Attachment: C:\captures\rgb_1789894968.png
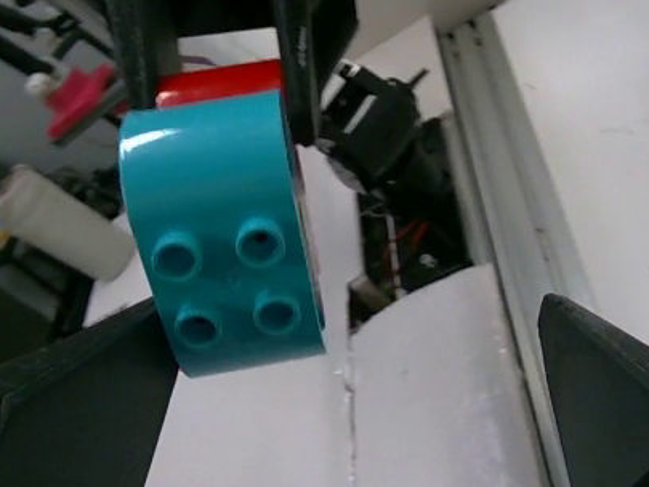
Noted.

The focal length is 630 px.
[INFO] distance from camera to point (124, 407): 12 centimetres
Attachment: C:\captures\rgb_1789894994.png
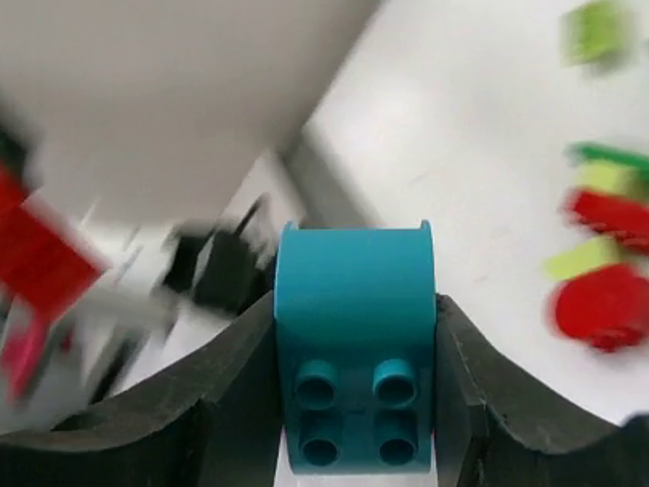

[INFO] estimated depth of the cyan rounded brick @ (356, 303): 12 centimetres
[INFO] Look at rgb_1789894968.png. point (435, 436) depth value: 46 centimetres
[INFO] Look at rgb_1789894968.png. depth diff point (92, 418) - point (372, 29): -68 centimetres
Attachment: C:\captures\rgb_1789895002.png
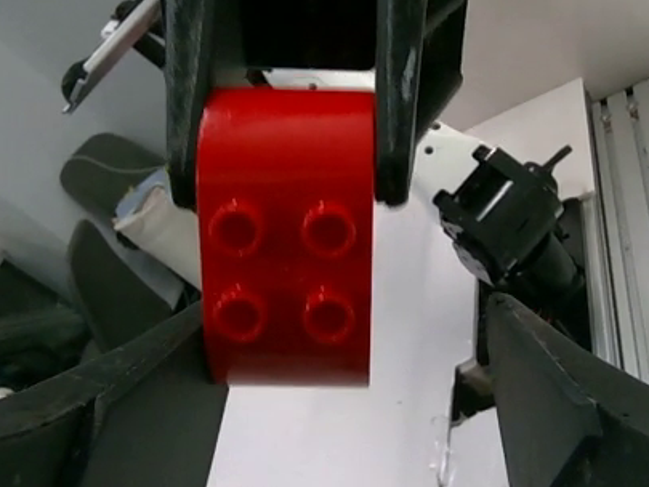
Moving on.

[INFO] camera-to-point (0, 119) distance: 254 centimetres
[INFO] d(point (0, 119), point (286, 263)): 277 centimetres
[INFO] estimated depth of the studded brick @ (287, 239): 11 centimetres
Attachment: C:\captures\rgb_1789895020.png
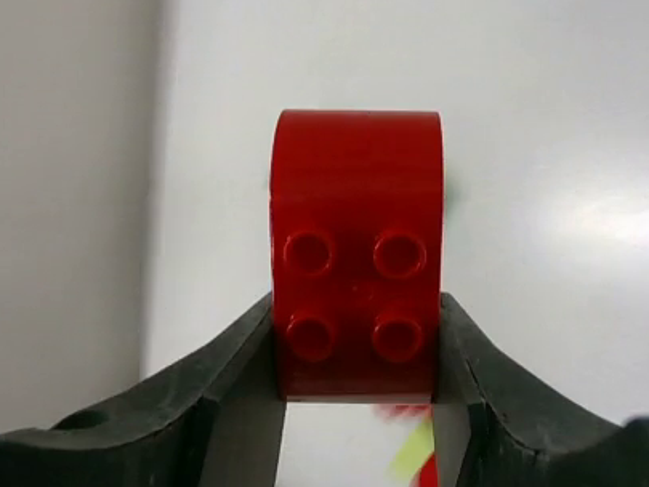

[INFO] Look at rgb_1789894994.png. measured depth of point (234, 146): 87 centimetres
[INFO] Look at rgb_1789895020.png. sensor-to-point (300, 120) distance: 12 centimetres
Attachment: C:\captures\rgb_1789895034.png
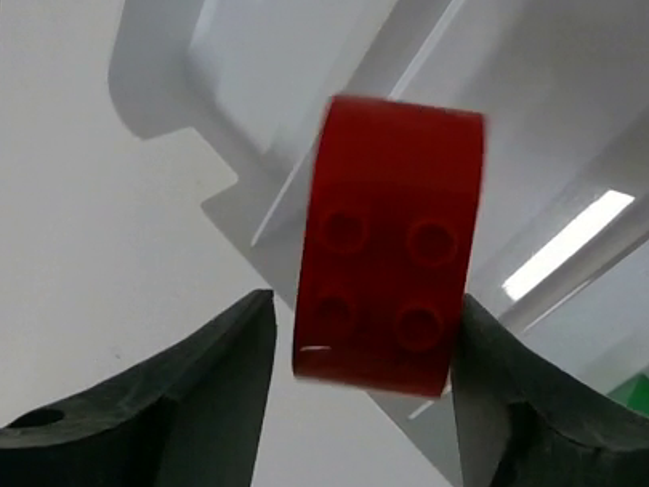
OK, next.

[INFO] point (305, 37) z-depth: 21 centimetres
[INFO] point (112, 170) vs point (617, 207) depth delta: 16 centimetres
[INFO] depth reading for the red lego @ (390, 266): 12 centimetres
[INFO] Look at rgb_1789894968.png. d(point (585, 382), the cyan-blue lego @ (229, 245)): 7 centimetres
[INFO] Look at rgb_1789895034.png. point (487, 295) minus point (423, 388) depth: 7 centimetres
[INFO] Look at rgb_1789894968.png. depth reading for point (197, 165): 12 centimetres
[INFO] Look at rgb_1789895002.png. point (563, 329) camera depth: 51 centimetres
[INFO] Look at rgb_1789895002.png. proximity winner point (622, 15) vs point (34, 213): point (622, 15)
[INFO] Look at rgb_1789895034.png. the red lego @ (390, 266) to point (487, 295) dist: 9 centimetres
